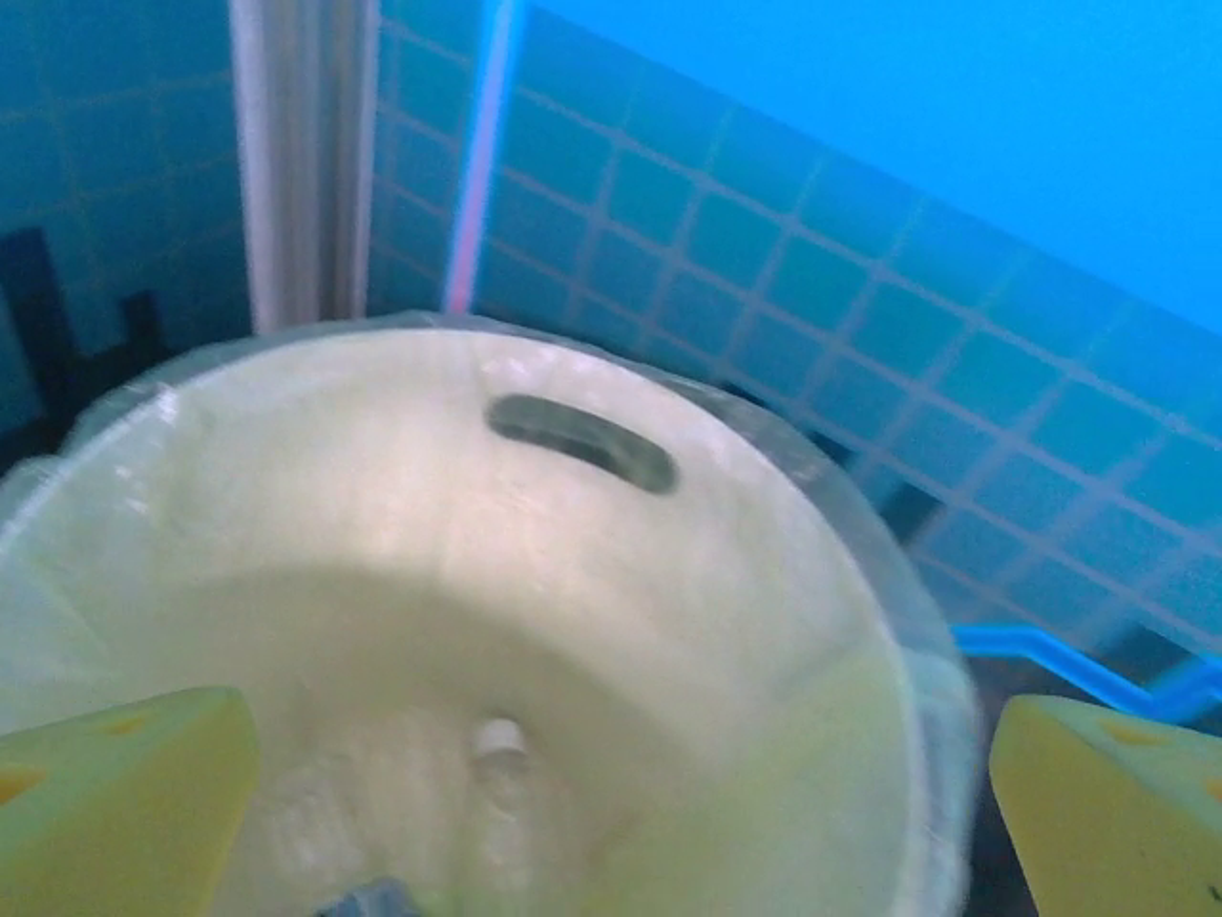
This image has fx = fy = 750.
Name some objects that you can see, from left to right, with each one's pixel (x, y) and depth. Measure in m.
1. clear plastic bottle: [503, 870]; 0.416 m
2. white trash bin: [736, 692]; 0.310 m

